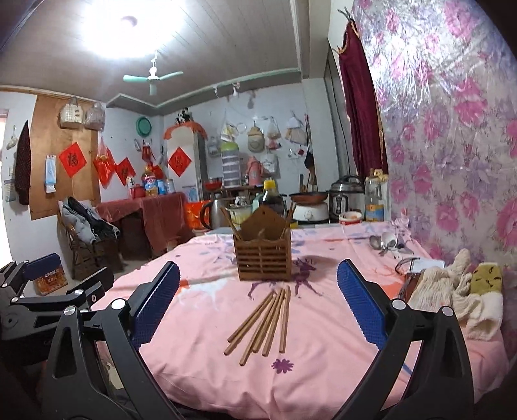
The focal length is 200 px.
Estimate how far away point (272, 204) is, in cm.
56.5
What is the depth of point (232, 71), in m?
2.104
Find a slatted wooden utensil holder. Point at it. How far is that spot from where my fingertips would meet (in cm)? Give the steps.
Where the fingertips would meet: at (260, 261), depth ≈ 12.9 cm
Slatted wooden utensil holder: at (262, 253), depth ≈ 51.0 cm
Forward = object depth − fingertip depth = 51.0 − 12.9 = 38.1 cm
Right of the fingertips ≈ 0.9 cm
Down from the fingertips ≈ 8.5 cm
Total distance = √(forward² + right² + down²) = √(38.1² + 0.9² + 8.5²) = 39.0 cm
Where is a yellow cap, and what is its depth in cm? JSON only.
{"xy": [270, 184], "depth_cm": 58.2}
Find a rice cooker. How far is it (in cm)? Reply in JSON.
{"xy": [347, 191], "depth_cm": 108.2}
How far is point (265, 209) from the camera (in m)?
0.553
